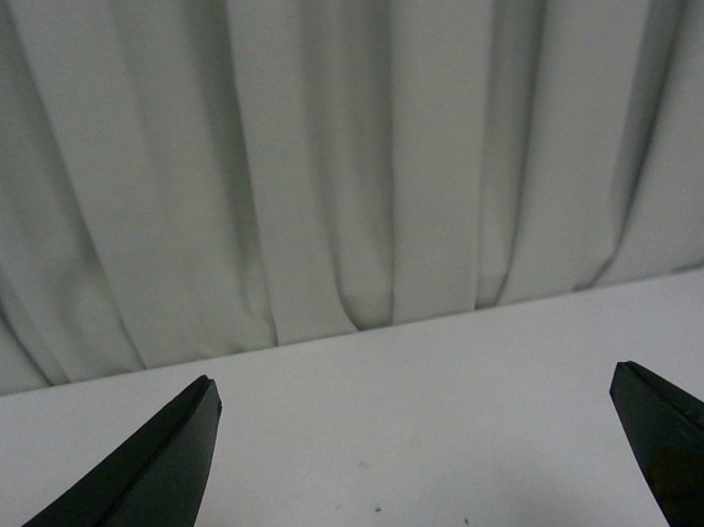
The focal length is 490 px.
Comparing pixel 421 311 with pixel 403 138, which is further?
pixel 421 311

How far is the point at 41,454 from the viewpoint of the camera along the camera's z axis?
432 millimetres

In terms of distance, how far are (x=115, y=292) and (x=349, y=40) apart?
32.8cm

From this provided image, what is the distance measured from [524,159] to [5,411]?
0.563 m

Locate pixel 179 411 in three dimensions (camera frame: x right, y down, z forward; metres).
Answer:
(-0.030, 0.026, 0.085)

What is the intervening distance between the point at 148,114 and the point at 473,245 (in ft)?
1.032

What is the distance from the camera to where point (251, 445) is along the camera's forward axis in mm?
423

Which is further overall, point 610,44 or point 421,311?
point 421,311

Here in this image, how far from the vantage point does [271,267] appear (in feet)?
1.597

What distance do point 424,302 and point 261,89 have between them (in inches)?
10.99

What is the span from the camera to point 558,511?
353mm

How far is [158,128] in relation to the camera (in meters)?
0.398

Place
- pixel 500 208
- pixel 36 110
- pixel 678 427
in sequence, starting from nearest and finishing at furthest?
pixel 678 427
pixel 36 110
pixel 500 208

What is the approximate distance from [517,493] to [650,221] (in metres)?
0.341

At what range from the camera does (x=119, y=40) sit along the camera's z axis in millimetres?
362

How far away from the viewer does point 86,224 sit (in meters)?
0.441

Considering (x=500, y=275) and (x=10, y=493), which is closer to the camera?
(x=10, y=493)

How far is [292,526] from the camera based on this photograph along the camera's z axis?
35.4 cm

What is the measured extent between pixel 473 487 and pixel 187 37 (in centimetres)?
40.8

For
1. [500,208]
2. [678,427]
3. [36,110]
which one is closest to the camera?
[678,427]

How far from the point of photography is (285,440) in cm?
42.6

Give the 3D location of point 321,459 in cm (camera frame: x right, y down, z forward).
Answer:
(-2.6, 16.5, 40.7)

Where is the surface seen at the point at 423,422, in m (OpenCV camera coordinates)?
(0.064, 0.143, 0.435)
